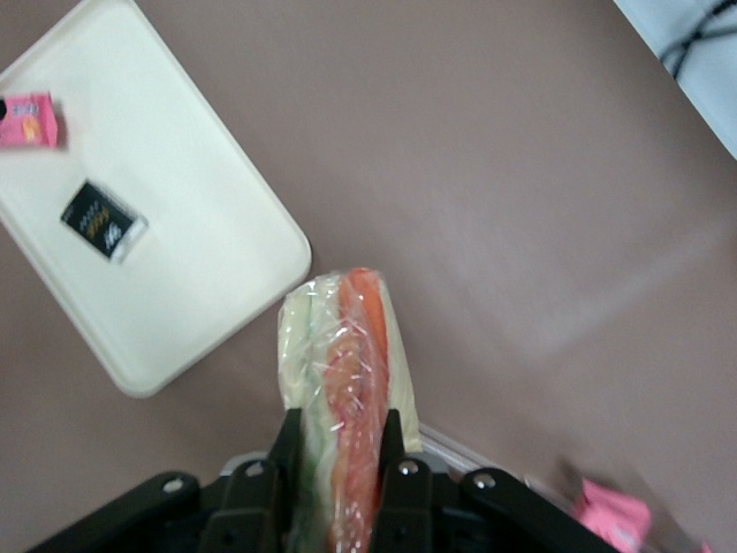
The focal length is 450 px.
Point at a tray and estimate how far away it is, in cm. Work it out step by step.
Location: (230, 301)
Endpoints: (23, 53), (229, 335)
Size in the image = √((229 − 23)² + (335 − 53)²) = 349 px
Real size ≈ 38.7 cm
Depth = focal length × real size / size in the image = 450 × 38.7 / 349 = 49.9 cm
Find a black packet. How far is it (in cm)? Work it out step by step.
Location: (104, 219)
Endpoints: (71, 200), (130, 243)
Size in the image = √((130 − 71)² + (243 − 200)²) = 73 px
Real size ≈ 7.5 cm
Depth = focal length × real size / size in the image = 450 × 7.5 / 73 = 46.2 cm
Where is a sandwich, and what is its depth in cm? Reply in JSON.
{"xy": [344, 369], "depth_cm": 15.9}
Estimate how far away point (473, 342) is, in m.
0.455
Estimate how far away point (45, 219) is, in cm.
49.6
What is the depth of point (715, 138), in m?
0.427
